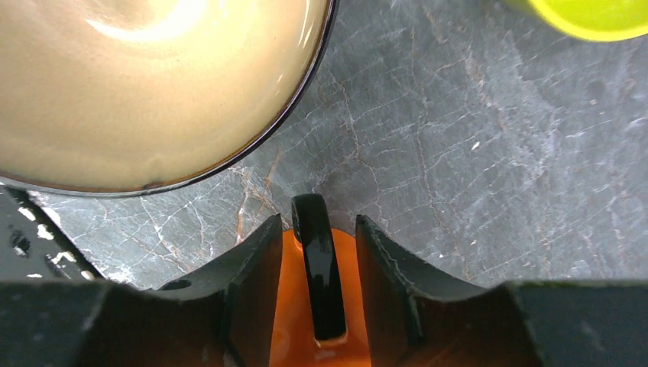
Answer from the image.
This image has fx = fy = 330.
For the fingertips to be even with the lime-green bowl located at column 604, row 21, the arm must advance 4.2 centimetres.
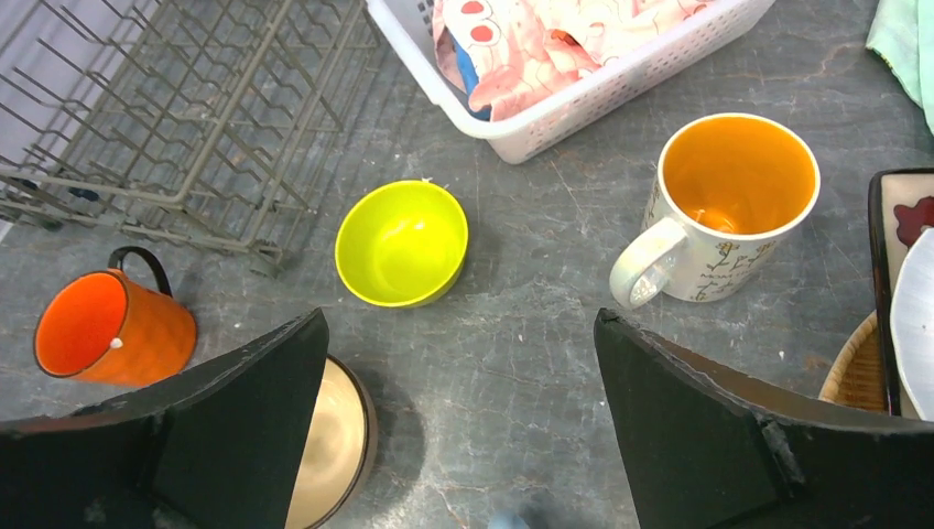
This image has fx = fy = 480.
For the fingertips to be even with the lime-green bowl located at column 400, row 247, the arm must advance 20.7 centimetres.
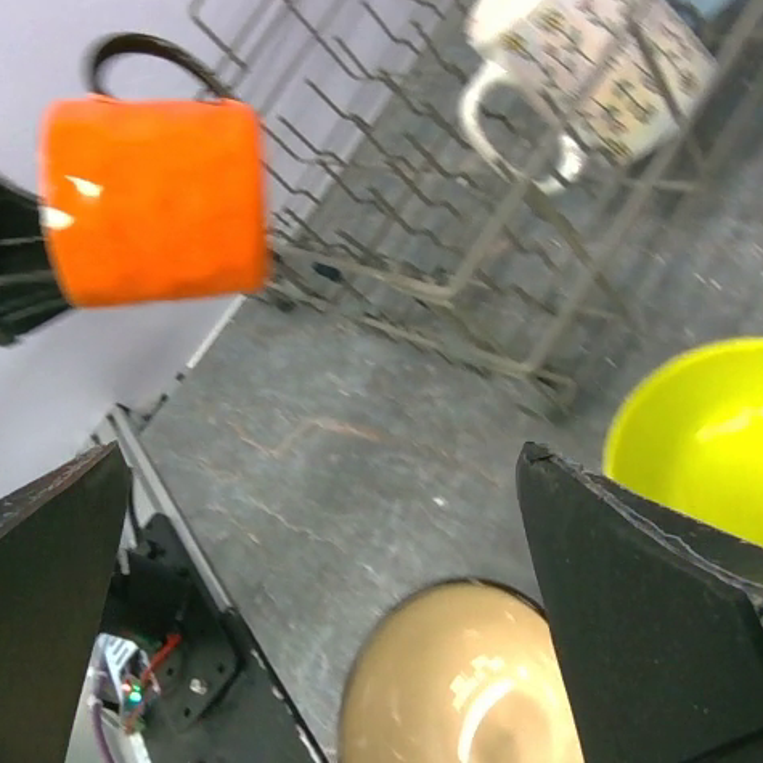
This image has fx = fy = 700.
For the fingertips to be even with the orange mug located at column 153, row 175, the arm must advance 15.0 centimetres.
